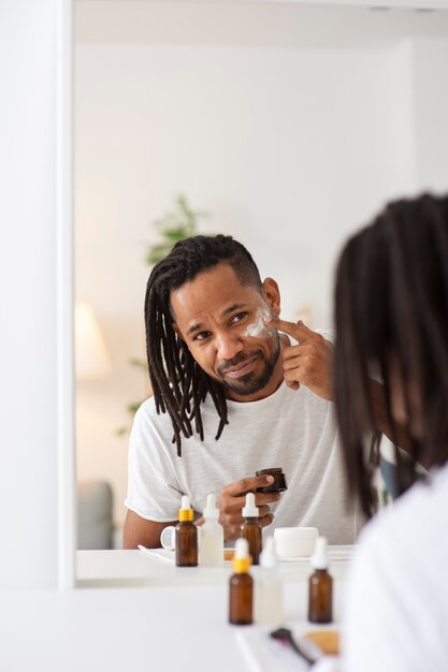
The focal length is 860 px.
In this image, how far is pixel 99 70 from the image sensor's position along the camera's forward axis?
138 cm

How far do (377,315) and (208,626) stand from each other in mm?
621

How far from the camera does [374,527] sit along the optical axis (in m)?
0.72

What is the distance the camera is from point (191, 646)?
1.15 metres

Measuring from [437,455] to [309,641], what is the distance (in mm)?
417

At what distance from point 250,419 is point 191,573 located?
264mm

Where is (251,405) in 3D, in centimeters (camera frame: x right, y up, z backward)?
(5, -11, -142)

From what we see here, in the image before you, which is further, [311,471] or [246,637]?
[311,471]

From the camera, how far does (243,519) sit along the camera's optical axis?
4.52 feet

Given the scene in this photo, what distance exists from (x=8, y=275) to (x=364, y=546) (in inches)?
33.2

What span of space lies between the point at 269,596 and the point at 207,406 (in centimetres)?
34

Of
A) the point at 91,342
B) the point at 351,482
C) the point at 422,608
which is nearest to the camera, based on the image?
the point at 422,608

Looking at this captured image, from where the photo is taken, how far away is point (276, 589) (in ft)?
3.93

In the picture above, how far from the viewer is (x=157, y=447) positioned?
1411mm

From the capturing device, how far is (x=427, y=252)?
77cm

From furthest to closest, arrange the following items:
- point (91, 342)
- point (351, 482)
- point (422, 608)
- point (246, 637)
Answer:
point (91, 342)
point (246, 637)
point (351, 482)
point (422, 608)

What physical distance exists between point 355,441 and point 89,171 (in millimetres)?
742

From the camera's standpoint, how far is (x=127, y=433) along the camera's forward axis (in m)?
1.38

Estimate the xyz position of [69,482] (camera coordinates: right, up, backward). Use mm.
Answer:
(-234, -222, -1305)

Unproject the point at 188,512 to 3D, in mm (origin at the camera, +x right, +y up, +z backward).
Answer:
(-56, -279, -1362)

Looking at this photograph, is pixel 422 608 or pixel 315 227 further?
pixel 315 227

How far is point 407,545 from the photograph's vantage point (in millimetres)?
685

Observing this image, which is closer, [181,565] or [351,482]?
[351,482]
